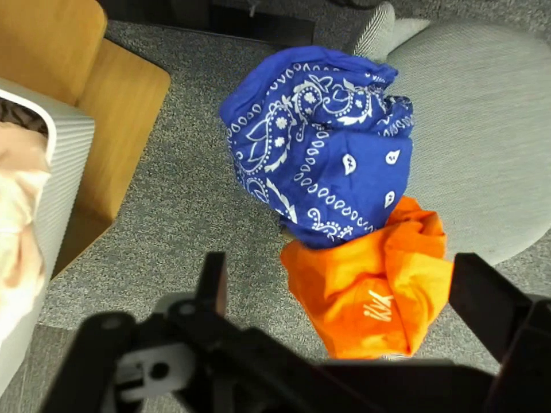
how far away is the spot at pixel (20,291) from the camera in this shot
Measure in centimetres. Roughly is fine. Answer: Around 33 centimetres.
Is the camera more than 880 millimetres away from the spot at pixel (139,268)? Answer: Yes.
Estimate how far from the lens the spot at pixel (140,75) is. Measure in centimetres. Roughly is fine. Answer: Looks like 111 centimetres.
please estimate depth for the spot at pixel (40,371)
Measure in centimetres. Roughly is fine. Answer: Around 126 centimetres.
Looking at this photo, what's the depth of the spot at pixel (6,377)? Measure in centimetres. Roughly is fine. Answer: 46 centimetres or so.
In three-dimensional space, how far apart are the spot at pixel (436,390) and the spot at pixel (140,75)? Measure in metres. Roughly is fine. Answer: roughly 1.16 metres
